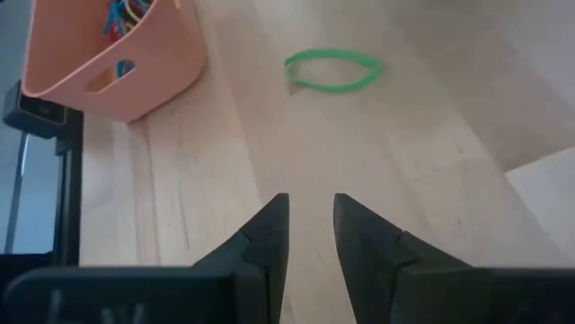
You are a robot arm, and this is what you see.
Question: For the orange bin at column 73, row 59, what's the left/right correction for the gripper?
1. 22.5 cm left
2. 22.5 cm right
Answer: 1

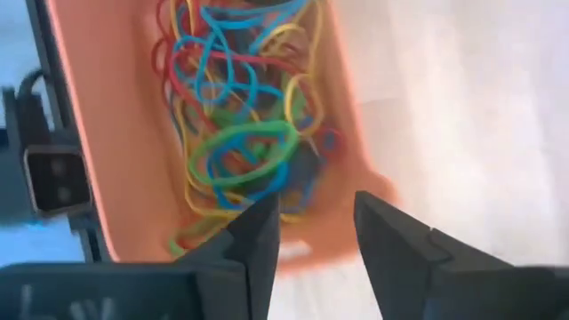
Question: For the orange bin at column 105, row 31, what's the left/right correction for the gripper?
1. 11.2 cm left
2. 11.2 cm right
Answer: 1

